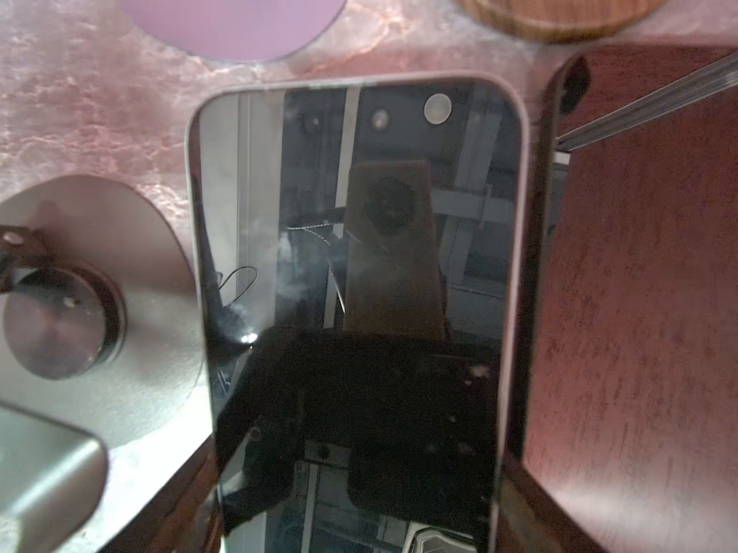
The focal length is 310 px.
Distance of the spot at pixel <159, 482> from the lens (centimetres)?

It's 9.9 centimetres away.

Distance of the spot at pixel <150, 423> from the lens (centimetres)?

It's 9.7 centimetres away.

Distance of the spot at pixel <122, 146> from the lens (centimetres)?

It's 9.2 centimetres away.

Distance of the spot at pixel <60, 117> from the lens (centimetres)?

It's 9.0 centimetres away.

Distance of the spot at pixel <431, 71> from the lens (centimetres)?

It's 9.4 centimetres away.

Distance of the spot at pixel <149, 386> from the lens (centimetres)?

It's 9.6 centimetres away.

